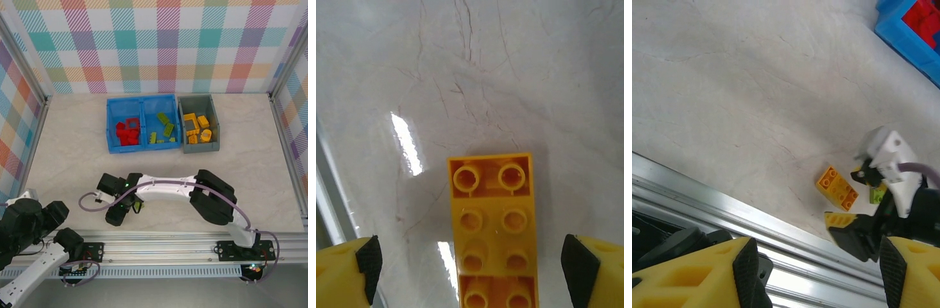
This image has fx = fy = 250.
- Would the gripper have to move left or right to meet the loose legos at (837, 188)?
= right
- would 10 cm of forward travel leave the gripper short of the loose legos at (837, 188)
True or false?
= true
